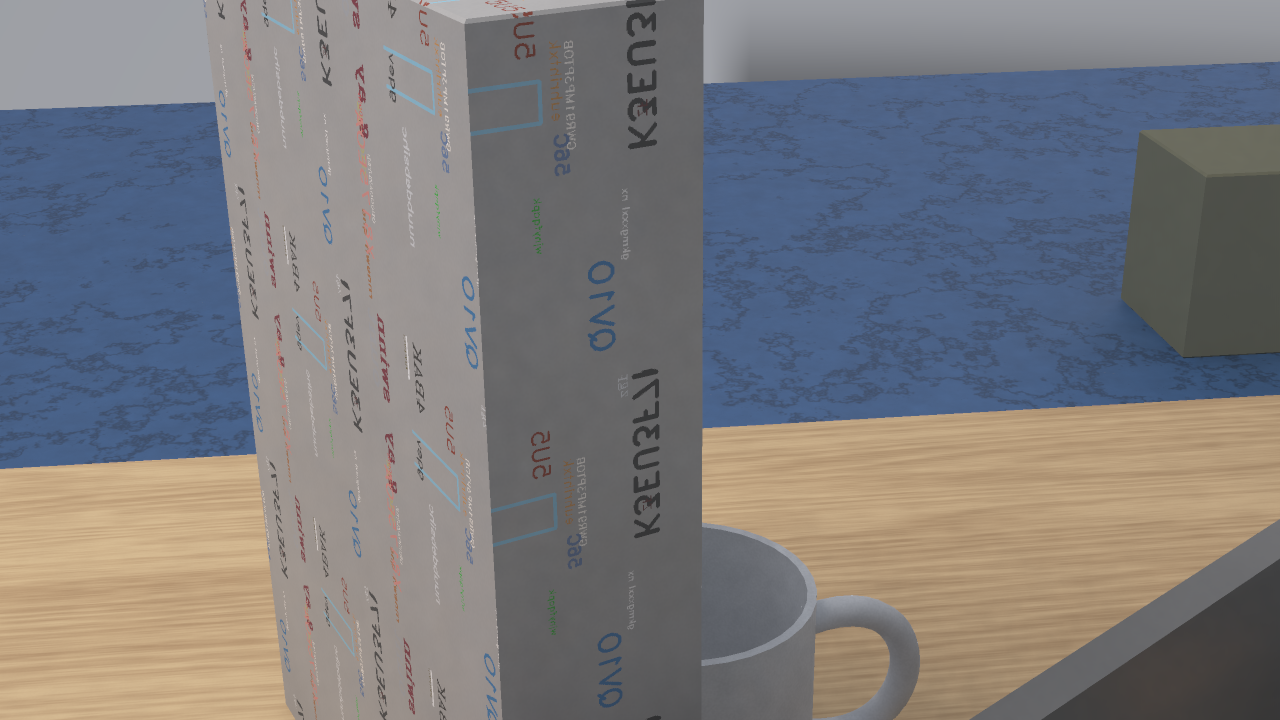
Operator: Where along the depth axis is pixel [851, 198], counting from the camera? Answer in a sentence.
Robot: The z-distance from the camera to pixel [851, 198] is 3722 millimetres.
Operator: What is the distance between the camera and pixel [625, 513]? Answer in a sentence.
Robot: Pixel [625, 513] lies at roughly 377 millimetres from the camera.
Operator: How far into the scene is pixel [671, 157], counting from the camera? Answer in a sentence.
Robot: Pixel [671, 157] sits 350 millimetres from the camera.
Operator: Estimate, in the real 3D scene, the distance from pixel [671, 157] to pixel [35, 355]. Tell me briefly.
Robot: Straight-line distance, pixel [671, 157] to pixel [35, 355]: 2807 millimetres.
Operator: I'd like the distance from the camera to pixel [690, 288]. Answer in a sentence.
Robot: Pixel [690, 288] appears at a camera distance of 364 millimetres.
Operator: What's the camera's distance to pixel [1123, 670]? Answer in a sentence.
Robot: The estimated depth of pixel [1123, 670] from the camera is 396 millimetres.
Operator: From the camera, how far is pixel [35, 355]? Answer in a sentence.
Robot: From where the picture was taken, pixel [35, 355] is about 2935 millimetres away.
